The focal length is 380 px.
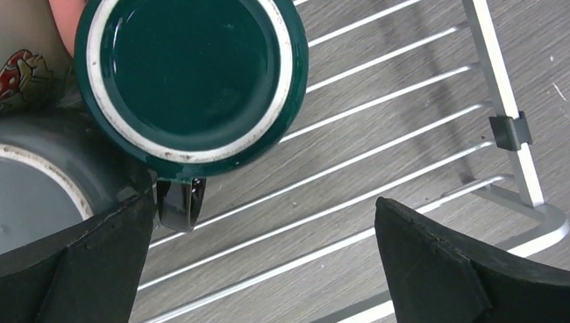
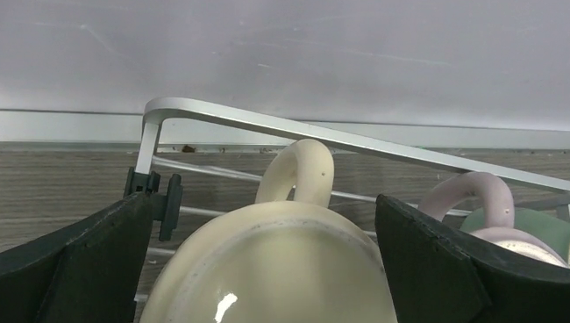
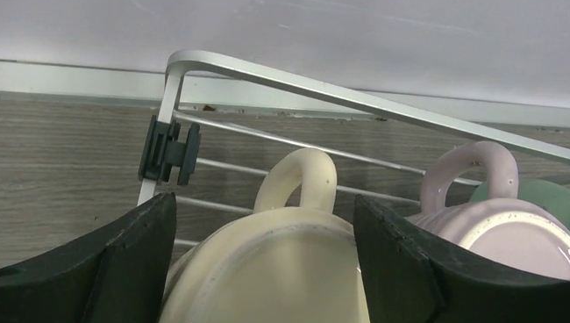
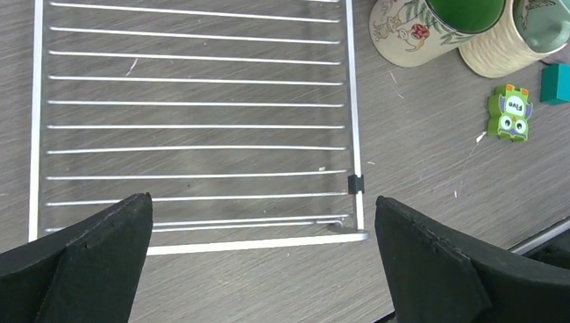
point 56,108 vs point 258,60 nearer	Point 56,108.
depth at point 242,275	42 centimetres.
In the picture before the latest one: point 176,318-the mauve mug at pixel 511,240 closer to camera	Point 176,318.
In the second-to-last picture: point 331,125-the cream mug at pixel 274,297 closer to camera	The cream mug at pixel 274,297.
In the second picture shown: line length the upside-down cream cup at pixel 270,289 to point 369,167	22 centimetres.
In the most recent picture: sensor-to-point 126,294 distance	12 centimetres.
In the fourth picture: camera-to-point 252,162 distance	43 centimetres.
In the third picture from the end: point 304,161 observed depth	14 centimetres.
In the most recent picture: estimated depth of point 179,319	40 centimetres.
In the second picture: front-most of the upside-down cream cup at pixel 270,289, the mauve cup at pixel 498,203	The upside-down cream cup.
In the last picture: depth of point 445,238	10 centimetres.
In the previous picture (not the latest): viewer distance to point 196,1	21 centimetres.
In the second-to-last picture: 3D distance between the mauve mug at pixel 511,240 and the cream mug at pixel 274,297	11 centimetres.
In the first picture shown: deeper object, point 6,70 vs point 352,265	Point 352,265.
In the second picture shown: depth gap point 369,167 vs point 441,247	22 centimetres.
